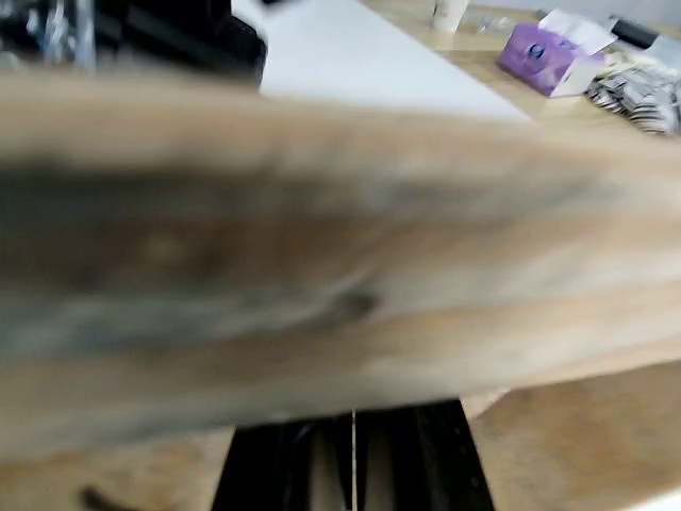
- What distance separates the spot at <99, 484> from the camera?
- about 112 millimetres
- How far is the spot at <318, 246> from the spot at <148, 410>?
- about 57 millimetres
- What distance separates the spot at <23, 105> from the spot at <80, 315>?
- about 54 millimetres
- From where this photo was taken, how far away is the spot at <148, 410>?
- about 72 millimetres
